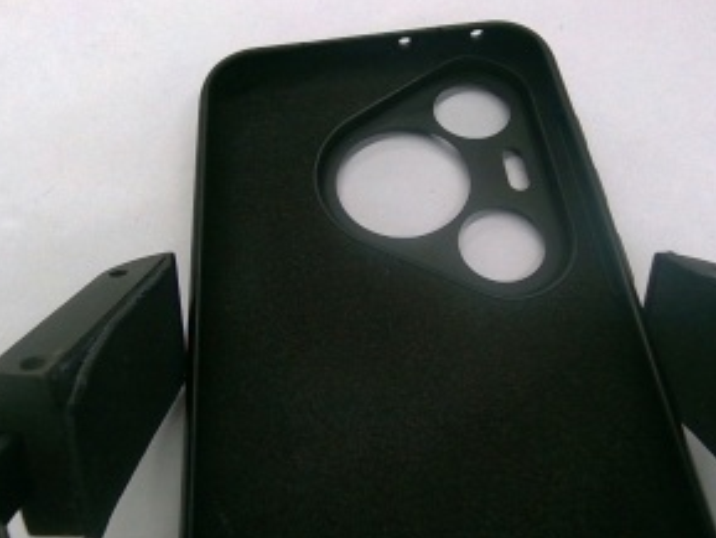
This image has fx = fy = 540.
Query: If I'm looking through this camera, how far away is the spot at x=355, y=536?
Result: 0.078 meters
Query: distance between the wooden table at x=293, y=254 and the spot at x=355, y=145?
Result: Wooden table not visible
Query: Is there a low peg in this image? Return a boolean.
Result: False
